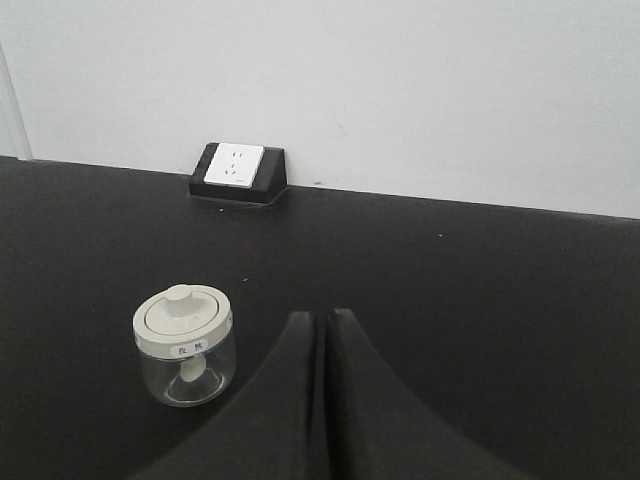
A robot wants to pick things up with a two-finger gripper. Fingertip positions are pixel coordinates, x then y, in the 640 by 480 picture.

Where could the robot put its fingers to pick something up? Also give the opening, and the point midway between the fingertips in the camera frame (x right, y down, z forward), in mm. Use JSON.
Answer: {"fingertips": [[129, 335], [236, 310]], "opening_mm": 90, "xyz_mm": [-117, 85, 427]}

